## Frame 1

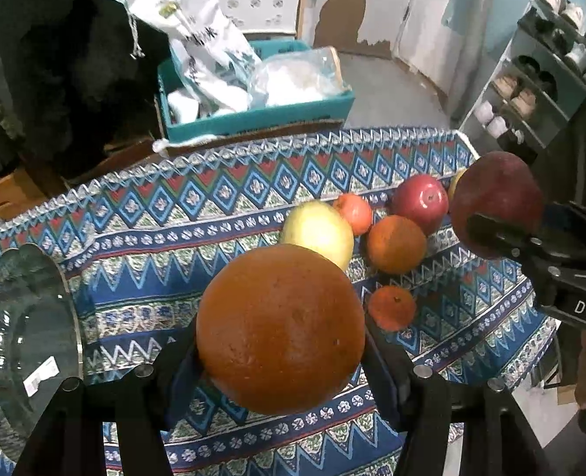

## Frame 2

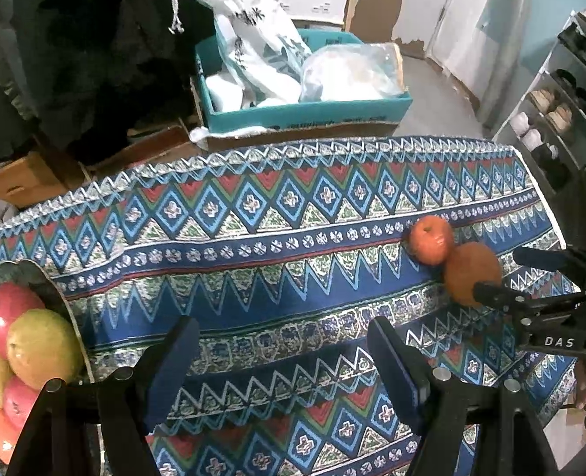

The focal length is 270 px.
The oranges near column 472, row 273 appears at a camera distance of 204 millimeters.
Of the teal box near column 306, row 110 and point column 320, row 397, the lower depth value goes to point column 320, row 397.
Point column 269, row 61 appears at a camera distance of 369 millimeters.
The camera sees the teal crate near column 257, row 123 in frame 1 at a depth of 421 millimeters.
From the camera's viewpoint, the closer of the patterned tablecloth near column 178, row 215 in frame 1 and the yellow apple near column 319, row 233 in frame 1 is the yellow apple.
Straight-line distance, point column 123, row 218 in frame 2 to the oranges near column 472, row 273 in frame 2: 315 millimeters.
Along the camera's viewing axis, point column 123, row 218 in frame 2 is 200 millimeters out.
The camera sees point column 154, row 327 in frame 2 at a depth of 170 millimeters.
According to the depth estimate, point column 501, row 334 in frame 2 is 224 millimeters from the camera.
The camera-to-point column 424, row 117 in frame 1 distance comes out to 1142 millimeters.
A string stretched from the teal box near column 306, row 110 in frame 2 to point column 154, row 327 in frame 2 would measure 332 millimeters.
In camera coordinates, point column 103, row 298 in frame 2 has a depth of 184 millimeters.
